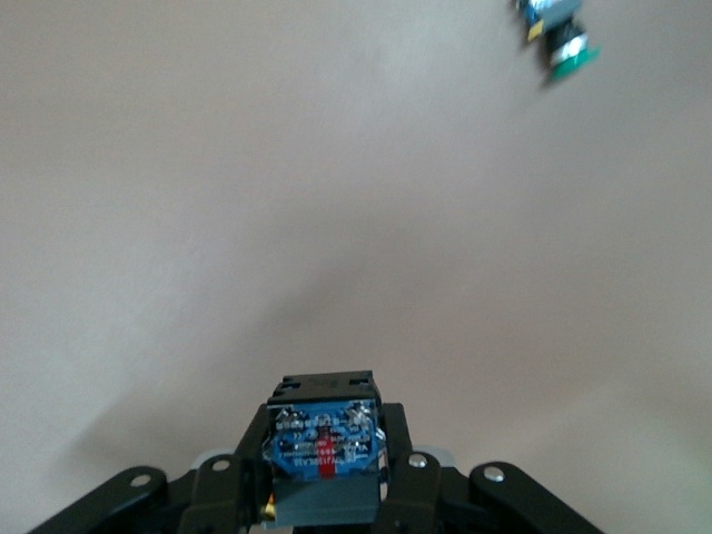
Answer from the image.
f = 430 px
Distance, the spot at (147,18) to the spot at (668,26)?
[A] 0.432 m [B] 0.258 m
A
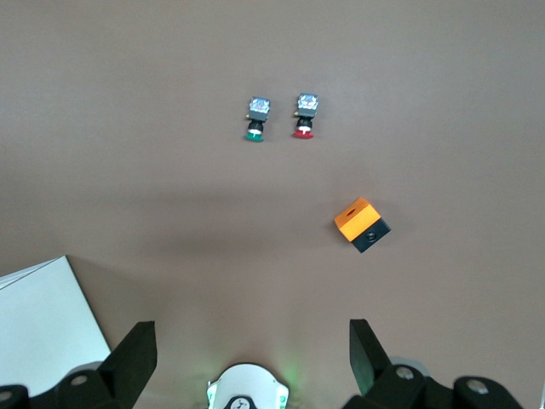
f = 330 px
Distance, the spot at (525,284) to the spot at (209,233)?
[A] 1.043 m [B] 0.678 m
B
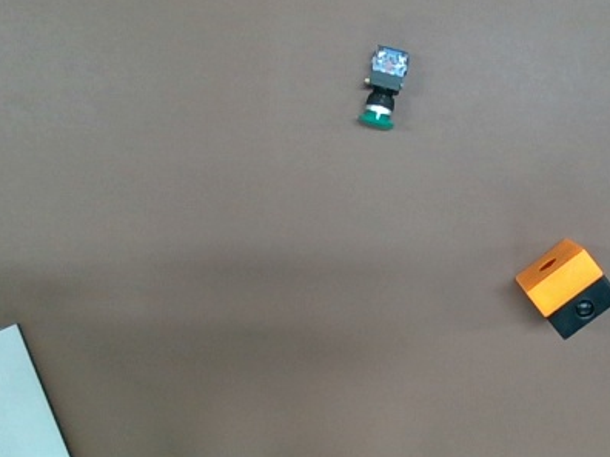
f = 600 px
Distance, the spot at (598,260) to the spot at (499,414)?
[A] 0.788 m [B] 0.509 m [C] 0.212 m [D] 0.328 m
C
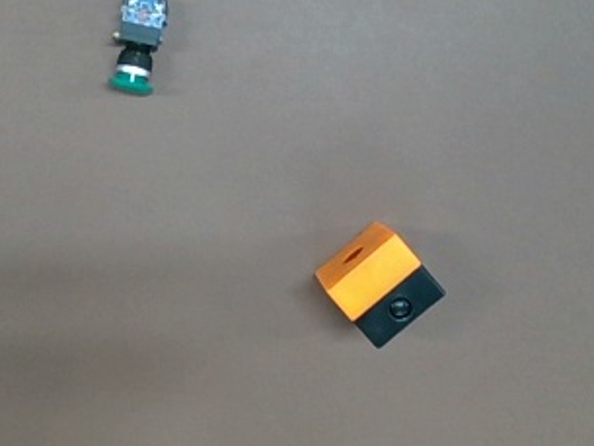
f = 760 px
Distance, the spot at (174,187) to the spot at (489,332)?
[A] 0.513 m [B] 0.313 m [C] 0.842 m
B
